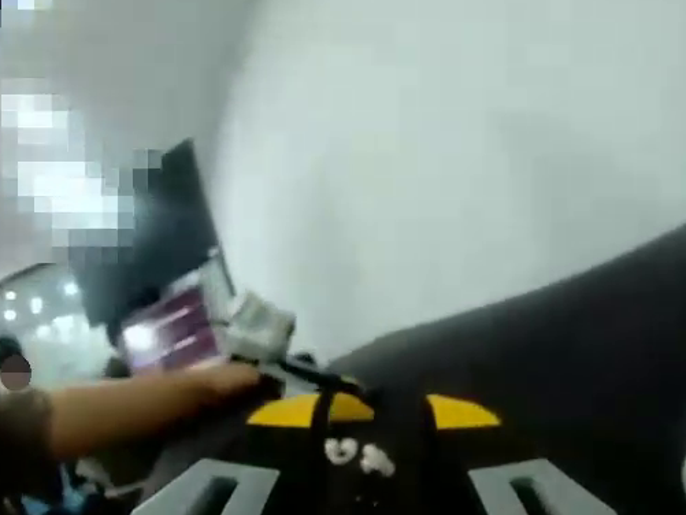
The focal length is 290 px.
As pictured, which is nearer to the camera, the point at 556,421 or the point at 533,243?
the point at 556,421

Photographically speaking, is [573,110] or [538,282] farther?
[538,282]

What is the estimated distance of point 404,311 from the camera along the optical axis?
774 mm

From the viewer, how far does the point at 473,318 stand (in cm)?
50.2

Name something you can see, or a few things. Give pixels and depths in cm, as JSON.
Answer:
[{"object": "dark monitor", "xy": [169, 256], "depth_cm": 69.9}]

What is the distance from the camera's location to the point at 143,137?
5.304ft

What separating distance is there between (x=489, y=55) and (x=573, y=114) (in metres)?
0.186

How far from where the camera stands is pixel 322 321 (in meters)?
1.201

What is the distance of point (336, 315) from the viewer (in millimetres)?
1089

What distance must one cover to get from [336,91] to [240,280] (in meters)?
1.627

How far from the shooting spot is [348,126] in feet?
2.483

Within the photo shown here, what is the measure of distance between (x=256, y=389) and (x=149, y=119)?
83.59 inches

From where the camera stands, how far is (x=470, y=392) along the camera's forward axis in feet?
0.735

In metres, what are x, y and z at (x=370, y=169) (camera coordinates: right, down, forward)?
(0.069, -0.233, 0.739)

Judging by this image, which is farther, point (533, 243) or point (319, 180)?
point (319, 180)

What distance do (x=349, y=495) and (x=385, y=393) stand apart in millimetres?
195

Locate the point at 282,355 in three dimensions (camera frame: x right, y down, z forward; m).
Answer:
(-0.071, 0.112, 0.318)

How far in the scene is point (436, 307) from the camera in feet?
2.225
